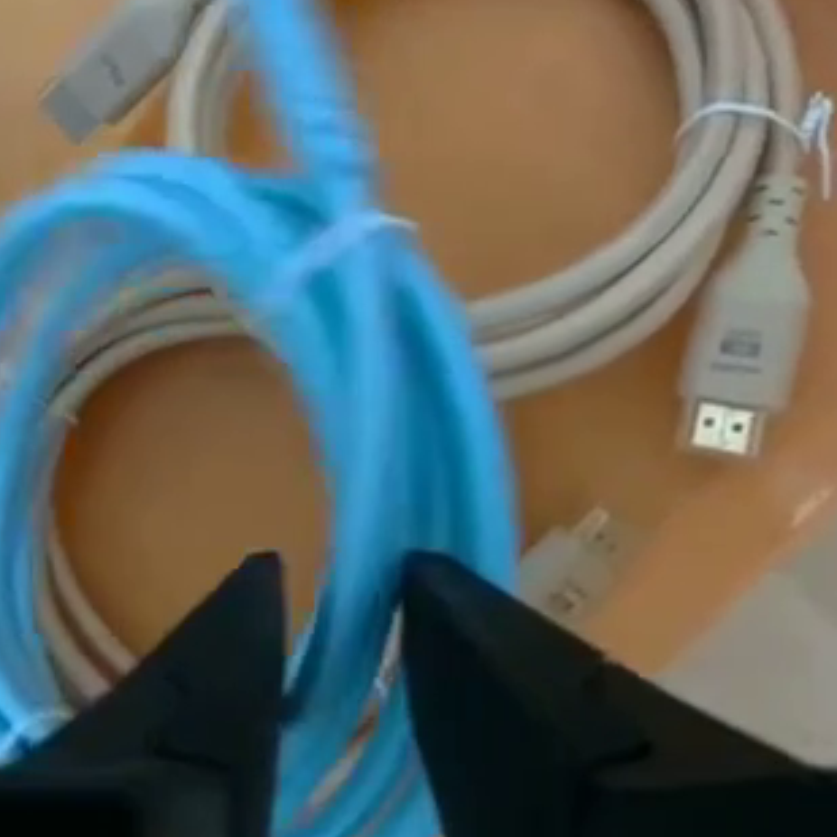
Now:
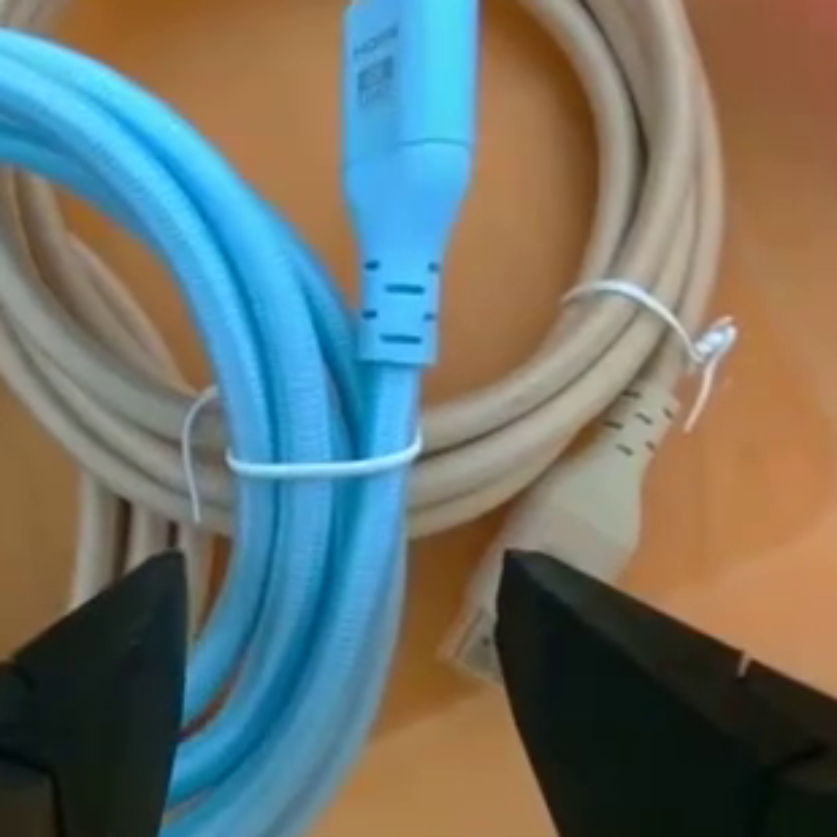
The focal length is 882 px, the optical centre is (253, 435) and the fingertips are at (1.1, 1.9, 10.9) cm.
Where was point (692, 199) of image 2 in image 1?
[747, 12]
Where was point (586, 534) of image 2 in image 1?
[764, 308]
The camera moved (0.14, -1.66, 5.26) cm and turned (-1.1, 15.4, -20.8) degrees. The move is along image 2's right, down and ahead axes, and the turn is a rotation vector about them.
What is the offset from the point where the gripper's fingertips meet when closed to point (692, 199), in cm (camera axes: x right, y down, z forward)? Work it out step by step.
In image 1: (747, 12)
Lens distortion: small
Corrected for the turn = (747, 12) rotated by (1.1, -15.4, 20.8) degrees = (580, 184)
Shift in x = 580 - 692 = -112 px
Pixels from centre = 580 - 253 = 327 px
Depth = (focal length * move right - pixels from centre * move ahead) / shift = (882 * 0.14 - 327 * 5.26) / (-112) = (123.48 - 1720.02) / (-112) = -1596.54 / (-112) = 14.3 cm
Right of the camera = (x - centre x) * depth / focal length = (692 - 253) * 14.3 / 882 = 7.1 cm
Down from the camera = (y - centre y) * depth / focal length = (199 - 435) * 14.3 / 882 = -3.8 cm
From the fingertips = (right, down, depth) - fingertips = (7.1, -3.8, 14.3) - (1.1, 1.9, 10.9) = (6.0, -5.7, 3.4) cm
Would closing now pinch that exact spot? no
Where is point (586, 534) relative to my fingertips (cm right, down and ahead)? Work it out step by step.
In image 1: (764, 308)
Lens distortion: small
Corrected for the turn = (764, 308) rotated by (1.1, -15.4, 20.8) degrees = (502, 435)
Shift in y = 435 - 534 = -99 px
Pixels from centre = 435 - 435 = 0 px
Depth = (focal length * move down - pixels from centre * move ahead) / shift = (882 * (-1.66) - 0 * 5.26) / (-99) = (-1464.12 - 0) / (-99) = -1464.12 / (-99) = 14.8 cm
Right of the camera = (x - centre x) * depth / focal length = (586 - 253) * 14.8 / 882 = 5.6 cm
Down from the camera = (y - centre y) * depth / focal length = (534 - 435) * 14.8 / 882 = 1.7 cm
From the fingertips = (right, down, depth) - fingertips = (5.6, 1.7, 14.8) - (1.1, 1.9, 10.9) = (4.5, -0.2, 3.9) cm
Would closing now pinch that exact spot? no
